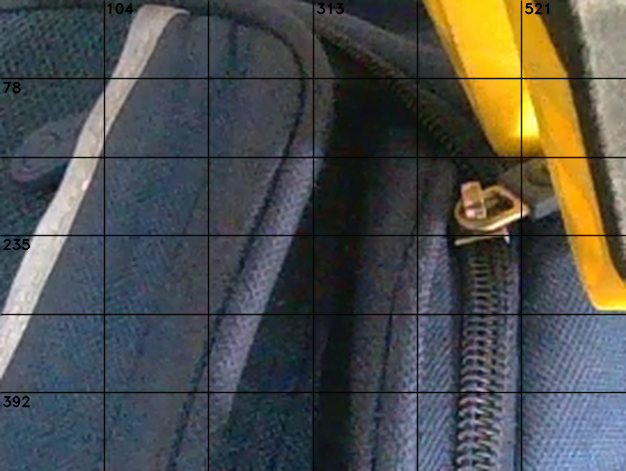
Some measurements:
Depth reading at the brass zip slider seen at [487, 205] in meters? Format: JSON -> {"result_m": 0.133}
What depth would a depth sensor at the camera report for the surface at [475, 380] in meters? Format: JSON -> {"result_m": 0.118}
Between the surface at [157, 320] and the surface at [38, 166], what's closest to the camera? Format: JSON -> {"result": "surface at [157, 320]"}
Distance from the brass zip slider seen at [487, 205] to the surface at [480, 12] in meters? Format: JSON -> {"result_m": 0.028}
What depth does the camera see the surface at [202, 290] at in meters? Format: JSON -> {"result_m": 0.133}
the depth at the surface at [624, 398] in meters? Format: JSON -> {"result_m": 0.129}
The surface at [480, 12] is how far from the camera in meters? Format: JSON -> {"result_m": 0.133}
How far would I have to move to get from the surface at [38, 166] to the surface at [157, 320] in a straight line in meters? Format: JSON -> {"result_m": 0.046}
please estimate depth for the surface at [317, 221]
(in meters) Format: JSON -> {"result_m": 0.141}
